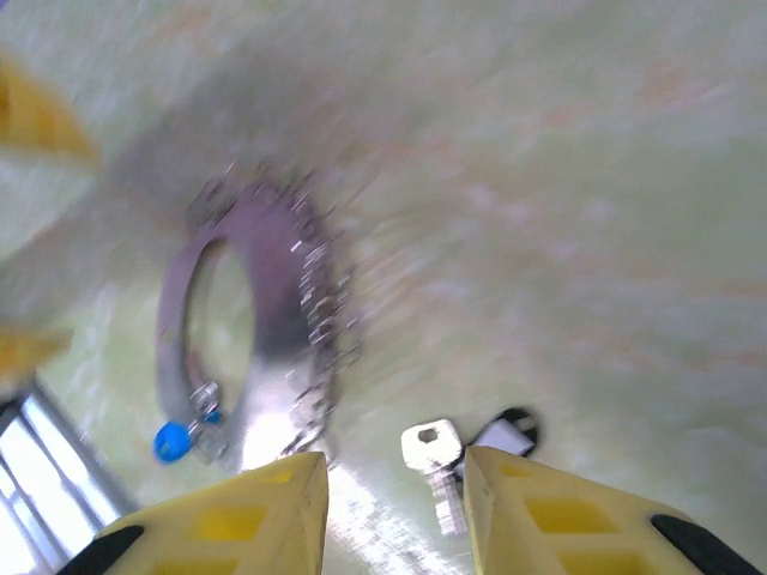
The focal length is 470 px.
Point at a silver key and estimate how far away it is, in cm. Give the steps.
Position in the image: (433, 448)
Edges: (423, 424), (460, 534)
Size in the image = √((460 − 423)² + (534 − 424)²) = 116 px
Physical size ≈ 5.1 cm
Distance from the camera = focal length × physical size ÷ size in the image = 470 × 5.1 ÷ 116 = 20.7 cm
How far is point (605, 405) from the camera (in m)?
0.203
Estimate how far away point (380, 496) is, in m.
0.227
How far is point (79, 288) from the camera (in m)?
0.331
